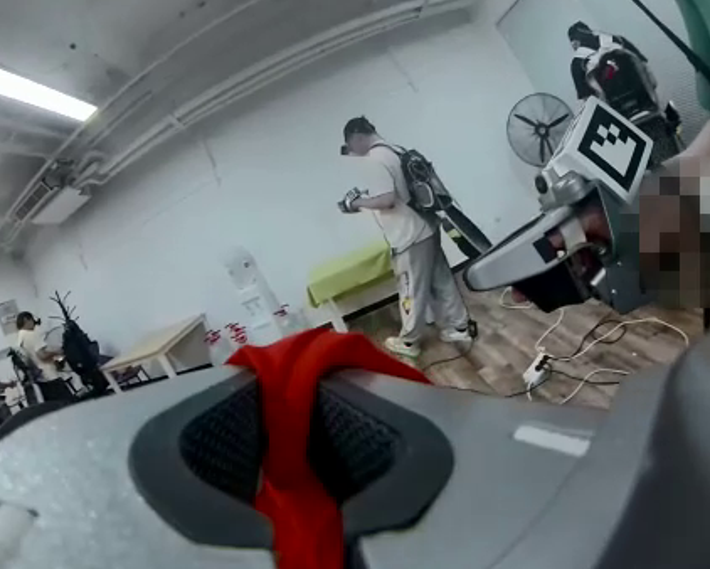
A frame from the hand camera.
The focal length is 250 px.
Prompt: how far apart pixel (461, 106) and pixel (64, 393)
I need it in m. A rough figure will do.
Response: 5.93

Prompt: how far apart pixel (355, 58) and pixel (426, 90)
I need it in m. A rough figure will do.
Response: 0.94

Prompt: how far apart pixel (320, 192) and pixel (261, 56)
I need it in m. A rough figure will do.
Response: 1.80

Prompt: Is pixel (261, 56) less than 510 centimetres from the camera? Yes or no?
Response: Yes

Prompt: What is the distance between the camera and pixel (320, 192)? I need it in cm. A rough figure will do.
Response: 272

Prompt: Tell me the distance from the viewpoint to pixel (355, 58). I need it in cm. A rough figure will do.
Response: 236

